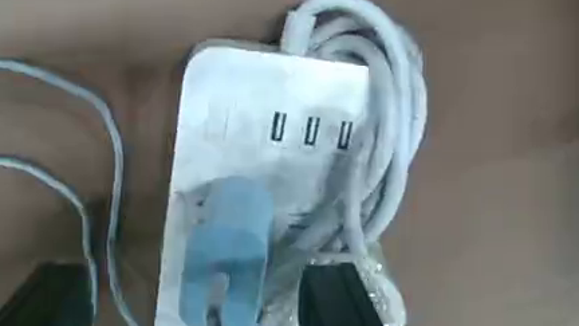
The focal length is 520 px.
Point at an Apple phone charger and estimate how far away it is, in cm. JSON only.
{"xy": [225, 244], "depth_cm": 17.5}
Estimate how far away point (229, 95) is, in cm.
20.0
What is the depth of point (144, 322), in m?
0.258
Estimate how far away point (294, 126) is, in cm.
20.6
